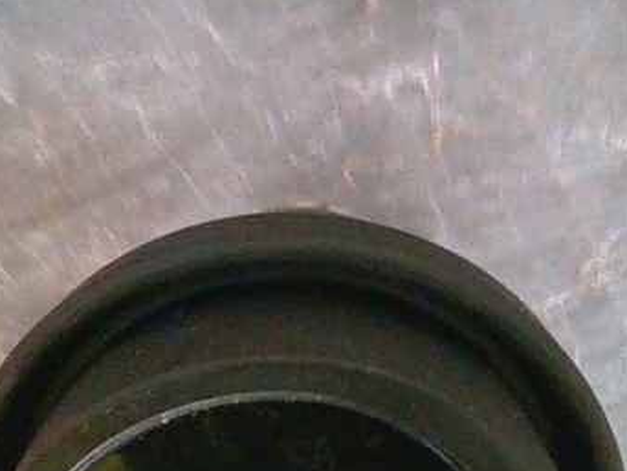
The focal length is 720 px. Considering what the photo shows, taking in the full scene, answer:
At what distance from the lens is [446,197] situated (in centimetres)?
24.6

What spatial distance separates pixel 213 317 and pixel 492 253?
0.599 ft

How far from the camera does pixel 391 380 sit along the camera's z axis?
0.071 meters

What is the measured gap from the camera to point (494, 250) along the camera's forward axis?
0.812ft

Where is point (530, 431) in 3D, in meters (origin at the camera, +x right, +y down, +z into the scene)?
(0.026, 0.023, 0.084)

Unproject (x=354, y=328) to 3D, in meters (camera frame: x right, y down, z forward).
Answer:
(0.004, 0.010, 0.078)

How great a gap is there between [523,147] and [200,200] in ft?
0.363

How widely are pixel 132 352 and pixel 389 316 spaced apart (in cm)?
3.0

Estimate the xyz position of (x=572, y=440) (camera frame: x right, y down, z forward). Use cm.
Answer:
(3.3, 2.6, 9.1)

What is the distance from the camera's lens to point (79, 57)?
24.6cm

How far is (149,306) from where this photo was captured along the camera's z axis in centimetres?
8.5

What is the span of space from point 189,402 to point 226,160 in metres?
0.183

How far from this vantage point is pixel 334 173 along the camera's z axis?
0.247 meters

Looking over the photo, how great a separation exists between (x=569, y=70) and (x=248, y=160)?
110 millimetres

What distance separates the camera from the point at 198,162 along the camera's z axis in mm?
249

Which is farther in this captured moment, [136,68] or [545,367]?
[136,68]

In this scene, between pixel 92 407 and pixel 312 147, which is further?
pixel 312 147

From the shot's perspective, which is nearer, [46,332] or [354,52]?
[46,332]

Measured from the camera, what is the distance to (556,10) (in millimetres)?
238

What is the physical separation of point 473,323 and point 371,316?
0.015 meters

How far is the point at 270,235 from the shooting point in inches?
3.36
